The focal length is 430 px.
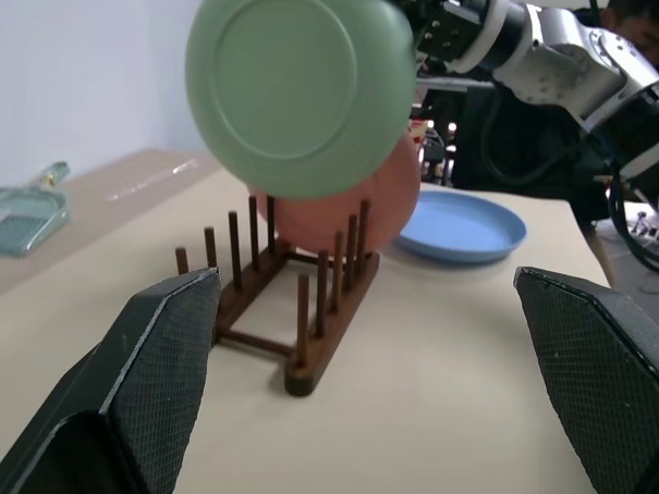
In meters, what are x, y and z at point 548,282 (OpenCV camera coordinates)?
(0.045, 0.007, 0.087)

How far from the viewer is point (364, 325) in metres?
0.387

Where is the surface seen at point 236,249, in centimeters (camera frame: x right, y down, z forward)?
(-8.4, 0.3, 39.3)

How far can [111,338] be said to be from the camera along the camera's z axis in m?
0.066

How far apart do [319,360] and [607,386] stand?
0.262 meters

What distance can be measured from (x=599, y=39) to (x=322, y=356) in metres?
0.316

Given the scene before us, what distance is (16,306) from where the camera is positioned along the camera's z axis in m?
0.390

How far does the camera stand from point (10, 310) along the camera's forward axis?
385 millimetres

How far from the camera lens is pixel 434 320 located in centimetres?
39.8

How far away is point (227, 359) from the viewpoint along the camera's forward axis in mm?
339

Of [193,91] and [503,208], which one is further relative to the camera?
[503,208]

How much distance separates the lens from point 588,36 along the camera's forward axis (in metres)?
0.316

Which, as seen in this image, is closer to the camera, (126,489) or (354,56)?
(126,489)

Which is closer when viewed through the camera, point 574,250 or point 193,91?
point 193,91

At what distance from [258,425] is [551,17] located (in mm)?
356

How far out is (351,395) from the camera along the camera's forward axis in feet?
1.026

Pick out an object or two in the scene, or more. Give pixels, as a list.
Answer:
- person (645, 9)

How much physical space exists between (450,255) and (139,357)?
1.479 feet
